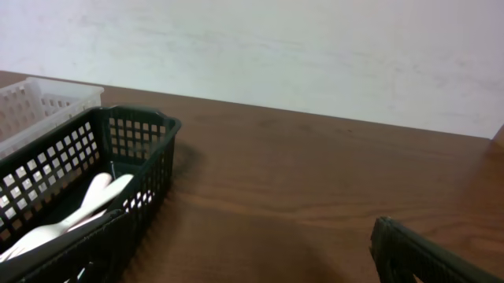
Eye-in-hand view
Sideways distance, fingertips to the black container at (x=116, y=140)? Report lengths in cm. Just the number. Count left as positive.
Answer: +19.6
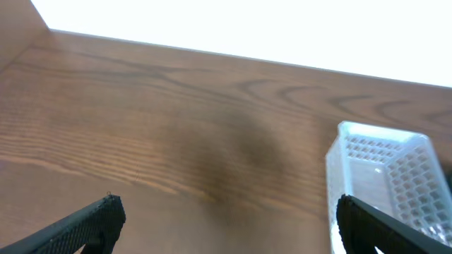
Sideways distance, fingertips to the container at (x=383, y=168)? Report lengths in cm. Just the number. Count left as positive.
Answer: -27.7
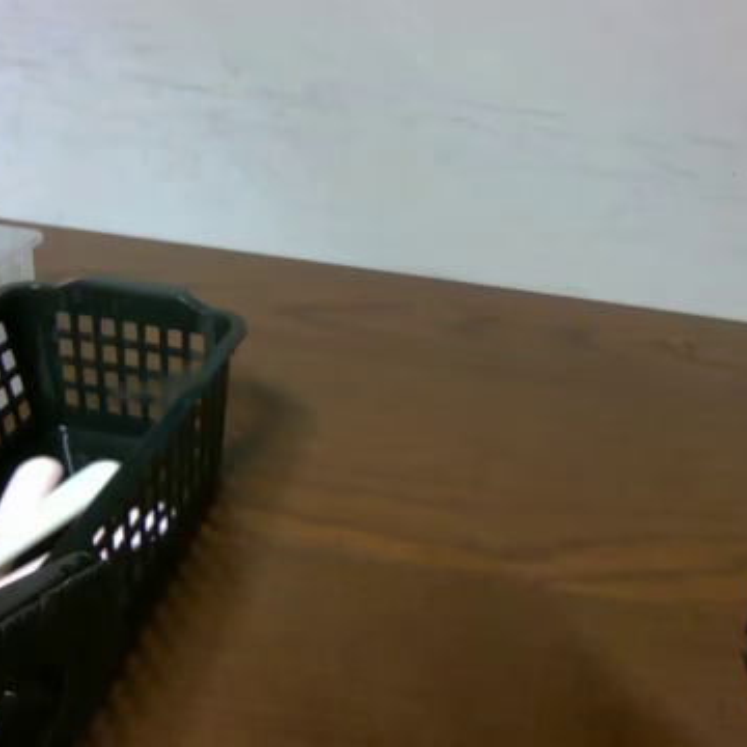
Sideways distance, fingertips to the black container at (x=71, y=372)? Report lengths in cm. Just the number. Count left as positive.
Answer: +19.8
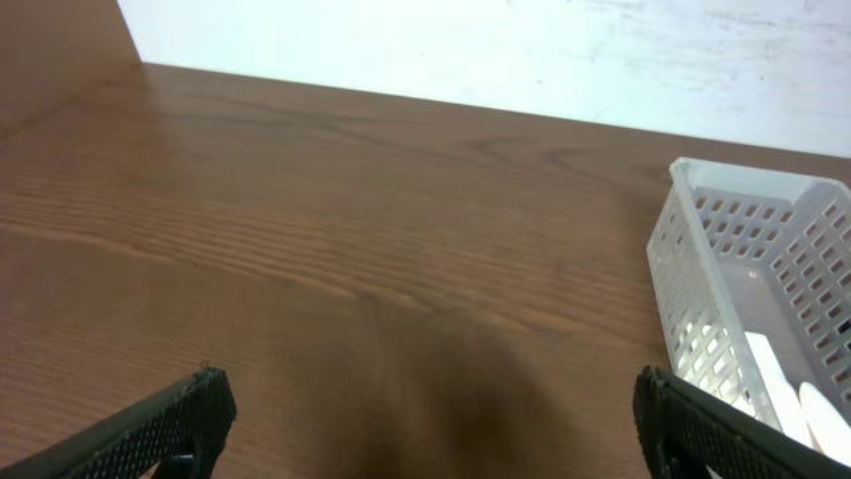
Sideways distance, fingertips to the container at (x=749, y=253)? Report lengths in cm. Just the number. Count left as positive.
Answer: -28.7
